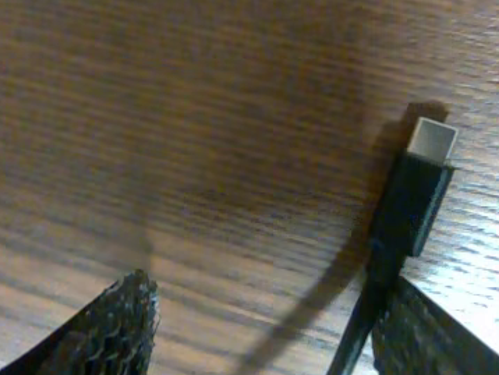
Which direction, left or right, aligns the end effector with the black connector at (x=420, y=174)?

The answer is right.

